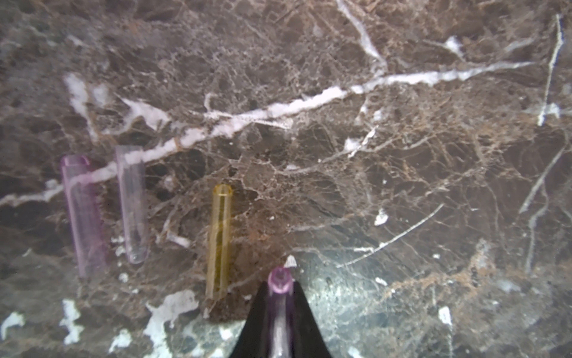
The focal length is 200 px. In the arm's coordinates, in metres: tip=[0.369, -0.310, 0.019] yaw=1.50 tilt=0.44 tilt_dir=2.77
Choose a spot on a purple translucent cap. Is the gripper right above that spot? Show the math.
Purple translucent cap: at (279, 277)
Where the gripper would land: (279, 291)
Offset right in the picture ~ -0.001 m
Offset up in the picture ~ 0.010 m
Picture right, in the arm's axes = (cos(yaw), sin(yaw)) = (cos(1.50), sin(1.50)) = (0.071, 0.997)
Picture up, in the arm's axes = (-sin(yaw), cos(yaw)) = (-0.997, 0.071)
Move = offset right * picture right + offset up * picture up = -0.001 * (0.071, 0.997) + 0.010 * (-0.997, 0.071) = (-0.010, 0.000) m
Target = tip + move = (0.369, -0.310) + (-0.010, 0.000) = (0.359, -0.310) m
Distance to move = sqrt((-0.010)**2 + 0.000**2) = 0.010 m
Lined up (within 0.02 m)? 0.010 < 0.02, so yes
